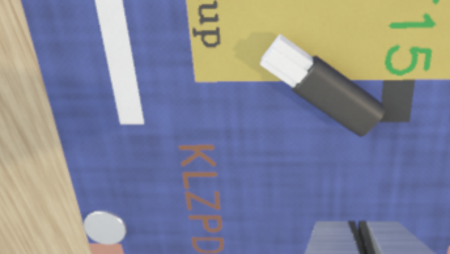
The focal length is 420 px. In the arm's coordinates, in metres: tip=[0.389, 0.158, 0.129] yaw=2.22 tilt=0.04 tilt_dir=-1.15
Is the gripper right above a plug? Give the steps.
Plug: at (323, 87)
Where the gripper would land: (328, 115)
Offset right in the image ≈ -0.003 m
Offset up in the image ≈ 0.012 m
Image right, in the arm's axes = (cos(yaw), sin(yaw)) = (cos(2.22), sin(2.22)) = (-0.605, 0.797)
Image up, in the arm's axes = (-sin(yaw), cos(yaw)) = (-0.797, -0.605)
Move = offset right · image right + offset up · image up = -0.003 · (-0.605, 0.797) + 0.012 · (-0.797, -0.605) = (-0.008, -0.010) m
Target = tip + move = (0.389, 0.158) + (-0.008, -0.010) = (0.381, 0.148) m
Length of the move = √((-0.008)² + (-0.010)²) = 0.013 m
Lined up (within 0.02 m)? 0.013 < 0.02, so yes
